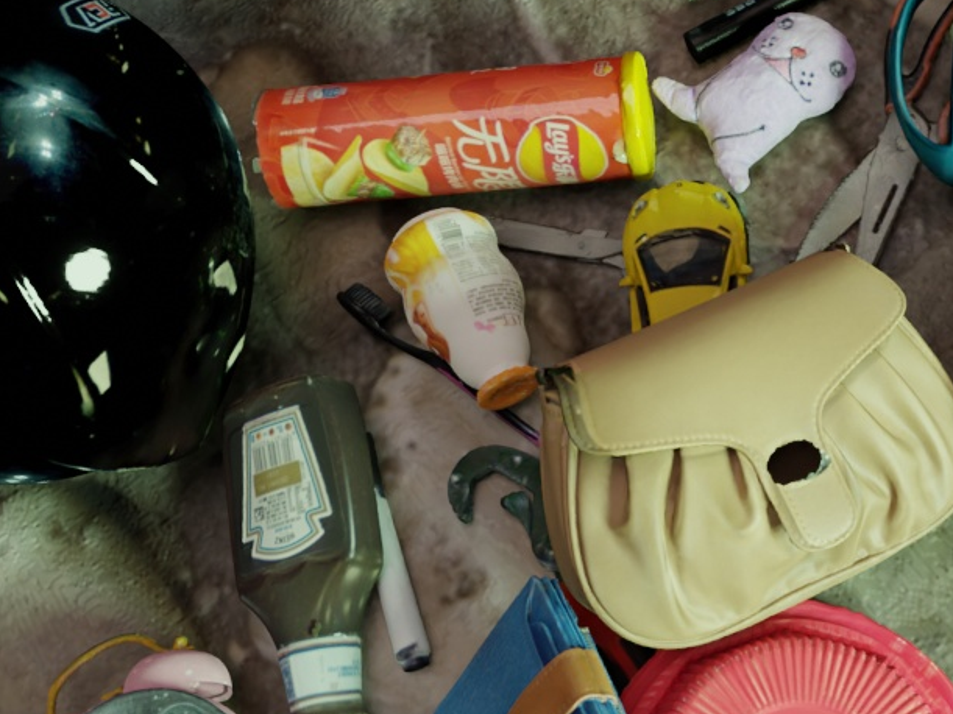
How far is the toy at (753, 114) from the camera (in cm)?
80.0
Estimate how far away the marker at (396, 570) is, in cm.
73.7
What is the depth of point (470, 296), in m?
0.73
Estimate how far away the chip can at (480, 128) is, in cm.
79.6
